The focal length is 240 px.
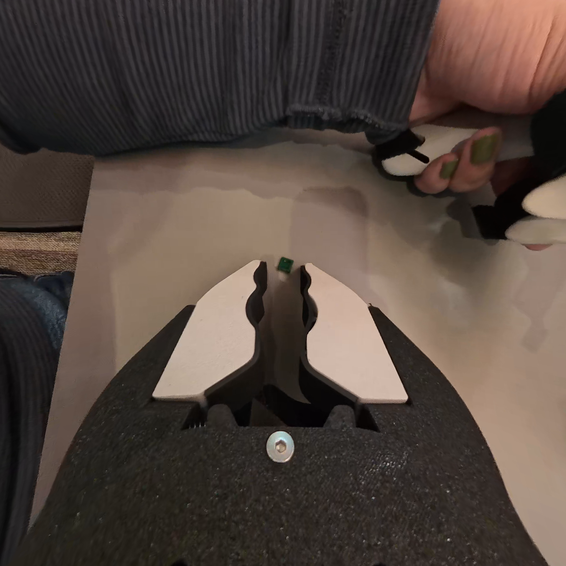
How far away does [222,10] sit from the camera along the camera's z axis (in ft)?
0.304

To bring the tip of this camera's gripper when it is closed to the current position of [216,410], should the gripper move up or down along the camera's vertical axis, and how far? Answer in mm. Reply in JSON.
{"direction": "down", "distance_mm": 41}

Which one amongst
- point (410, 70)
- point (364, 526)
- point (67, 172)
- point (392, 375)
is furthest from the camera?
point (67, 172)

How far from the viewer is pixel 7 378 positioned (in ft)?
0.452

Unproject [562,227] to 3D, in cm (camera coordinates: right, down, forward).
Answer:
(12.5, -2.5, 10.6)

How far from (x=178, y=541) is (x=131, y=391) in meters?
0.037

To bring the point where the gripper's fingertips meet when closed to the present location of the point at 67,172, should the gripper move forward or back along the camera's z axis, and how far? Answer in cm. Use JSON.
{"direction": "forward", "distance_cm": 6.9}

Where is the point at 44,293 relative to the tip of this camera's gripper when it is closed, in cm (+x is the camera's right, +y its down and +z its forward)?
(-21.6, 1.9, 7.1)

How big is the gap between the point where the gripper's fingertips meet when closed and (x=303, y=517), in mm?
114

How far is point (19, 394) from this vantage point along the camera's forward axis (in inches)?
5.36

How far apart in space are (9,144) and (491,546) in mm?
248

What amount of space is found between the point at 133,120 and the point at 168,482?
0.521 ft

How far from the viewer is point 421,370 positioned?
0.070 m

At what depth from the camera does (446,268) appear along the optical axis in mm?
149

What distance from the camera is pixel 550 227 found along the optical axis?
10.9cm

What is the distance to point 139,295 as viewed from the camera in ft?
0.467

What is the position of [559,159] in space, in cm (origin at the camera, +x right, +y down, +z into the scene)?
(9.6, -4.3, 8.2)

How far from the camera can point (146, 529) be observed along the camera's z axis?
0.039m

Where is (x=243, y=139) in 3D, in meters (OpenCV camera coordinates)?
(-0.027, -0.097, 0.161)

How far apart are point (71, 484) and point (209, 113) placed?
0.150 metres

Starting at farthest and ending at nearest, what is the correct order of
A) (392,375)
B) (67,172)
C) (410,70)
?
(67,172) > (410,70) > (392,375)

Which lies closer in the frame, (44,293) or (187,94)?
(187,94)

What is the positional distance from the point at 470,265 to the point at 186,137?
7.61 inches

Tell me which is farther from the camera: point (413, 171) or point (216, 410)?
point (413, 171)

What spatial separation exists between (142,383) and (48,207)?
24.1 centimetres

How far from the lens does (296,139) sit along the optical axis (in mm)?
162

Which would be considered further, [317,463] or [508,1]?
[508,1]
